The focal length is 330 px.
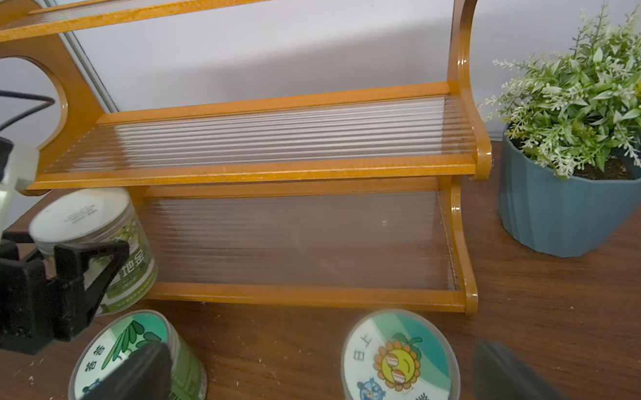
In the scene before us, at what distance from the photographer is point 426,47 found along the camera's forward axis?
19.59 inches

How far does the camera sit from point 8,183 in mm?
224

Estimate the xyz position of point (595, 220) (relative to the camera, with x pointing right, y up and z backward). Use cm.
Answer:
(26.5, -1.7, -32.9)

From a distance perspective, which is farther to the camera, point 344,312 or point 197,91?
point 197,91

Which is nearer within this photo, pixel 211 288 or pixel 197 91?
pixel 211 288

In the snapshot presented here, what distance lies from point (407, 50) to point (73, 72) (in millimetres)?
478

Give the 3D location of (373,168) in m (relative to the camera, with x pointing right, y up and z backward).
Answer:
(0.046, 0.027, -0.285)

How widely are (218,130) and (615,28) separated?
0.39 m

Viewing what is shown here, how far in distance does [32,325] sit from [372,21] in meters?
0.52

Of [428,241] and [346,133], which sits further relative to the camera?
[428,241]

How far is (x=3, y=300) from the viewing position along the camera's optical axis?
0.23 meters

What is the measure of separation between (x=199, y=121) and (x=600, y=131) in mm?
421

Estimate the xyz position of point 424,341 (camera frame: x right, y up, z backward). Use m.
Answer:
(0.079, -0.099, -0.260)

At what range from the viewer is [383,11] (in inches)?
18.90

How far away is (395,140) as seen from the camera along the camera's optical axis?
317 mm

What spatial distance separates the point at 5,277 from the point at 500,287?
45.0 centimetres

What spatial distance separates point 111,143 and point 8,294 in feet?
0.72

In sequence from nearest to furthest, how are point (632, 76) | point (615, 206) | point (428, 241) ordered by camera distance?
1. point (632, 76)
2. point (615, 206)
3. point (428, 241)

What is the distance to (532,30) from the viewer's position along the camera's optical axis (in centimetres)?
45.1

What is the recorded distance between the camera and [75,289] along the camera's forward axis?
251 mm

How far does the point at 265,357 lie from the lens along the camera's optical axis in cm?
36.0

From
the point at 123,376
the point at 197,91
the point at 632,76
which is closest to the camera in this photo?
the point at 123,376

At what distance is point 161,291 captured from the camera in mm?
411
